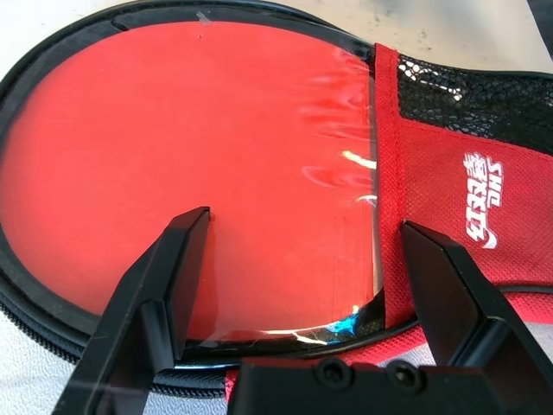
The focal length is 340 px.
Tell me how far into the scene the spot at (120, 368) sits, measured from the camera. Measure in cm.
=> 6.5 cm
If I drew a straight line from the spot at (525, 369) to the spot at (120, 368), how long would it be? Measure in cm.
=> 8.1 cm
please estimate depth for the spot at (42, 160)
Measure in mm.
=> 129 mm
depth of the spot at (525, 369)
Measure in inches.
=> 2.7 in
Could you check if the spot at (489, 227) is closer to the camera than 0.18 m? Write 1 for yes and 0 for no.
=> 1
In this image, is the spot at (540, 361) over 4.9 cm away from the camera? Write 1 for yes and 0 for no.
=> 1
